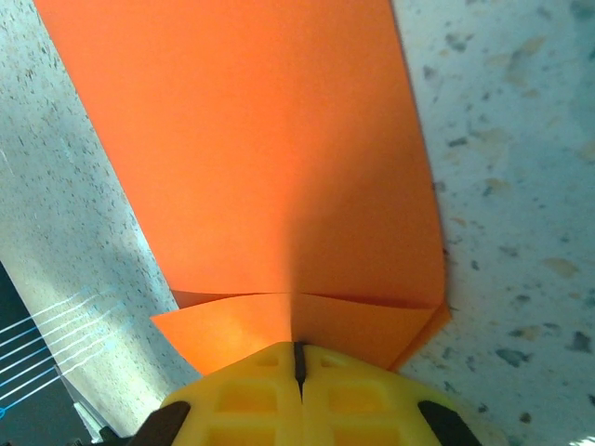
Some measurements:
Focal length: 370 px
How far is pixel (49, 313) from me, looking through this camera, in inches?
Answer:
15.0 inches
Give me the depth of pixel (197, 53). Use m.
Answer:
0.074 meters
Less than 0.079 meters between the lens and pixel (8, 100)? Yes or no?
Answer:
no
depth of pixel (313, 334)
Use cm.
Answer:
8.7 centimeters
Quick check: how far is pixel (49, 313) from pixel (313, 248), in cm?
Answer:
41.5 centimeters
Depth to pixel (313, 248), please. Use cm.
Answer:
7.6 centimeters
